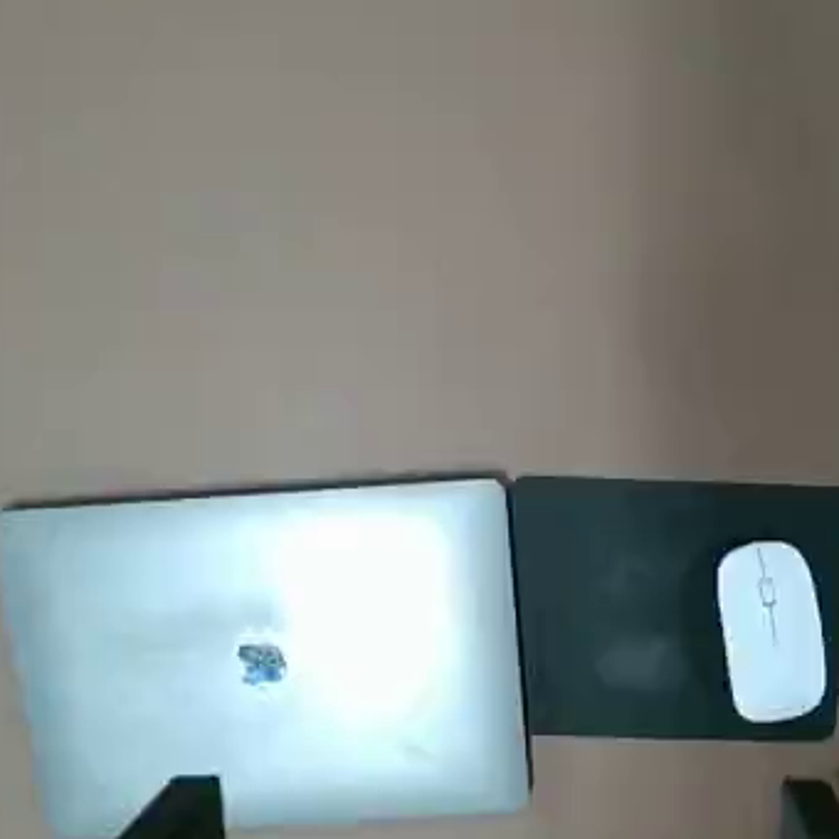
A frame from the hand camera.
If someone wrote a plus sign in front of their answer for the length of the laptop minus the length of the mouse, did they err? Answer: No.
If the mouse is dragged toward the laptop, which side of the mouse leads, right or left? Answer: Left.
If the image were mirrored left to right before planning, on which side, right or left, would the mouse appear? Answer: Left.
